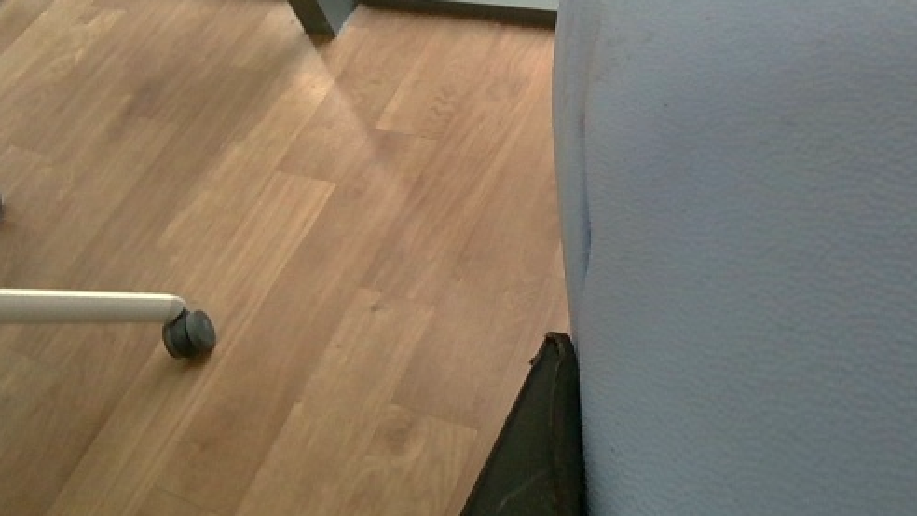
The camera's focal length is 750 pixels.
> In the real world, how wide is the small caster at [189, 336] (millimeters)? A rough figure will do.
57 mm
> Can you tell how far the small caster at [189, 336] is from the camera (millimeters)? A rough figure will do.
845 mm
